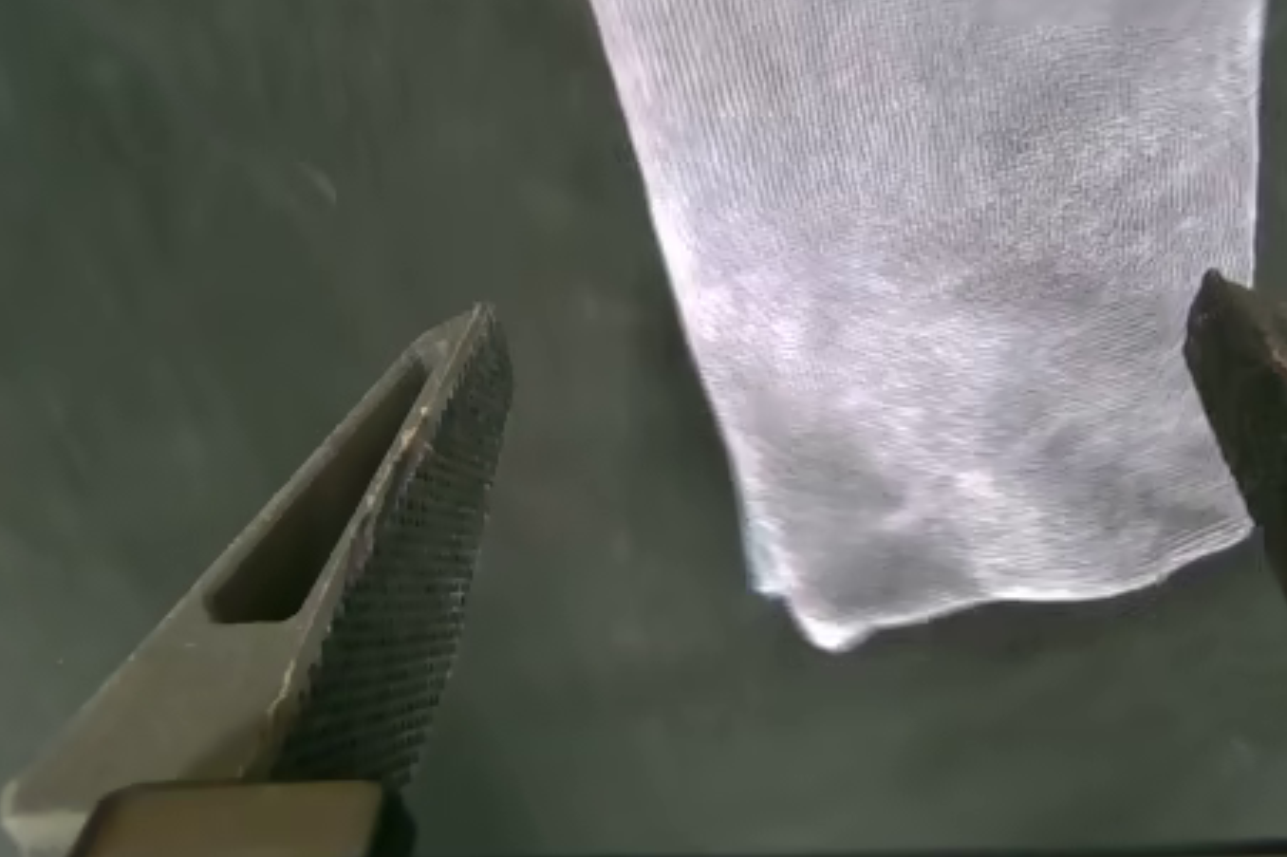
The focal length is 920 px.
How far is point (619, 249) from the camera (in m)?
0.178
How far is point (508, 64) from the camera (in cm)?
16.2
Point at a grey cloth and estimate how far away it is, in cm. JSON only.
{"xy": [935, 29], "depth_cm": 15.8}
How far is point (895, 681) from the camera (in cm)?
22.3
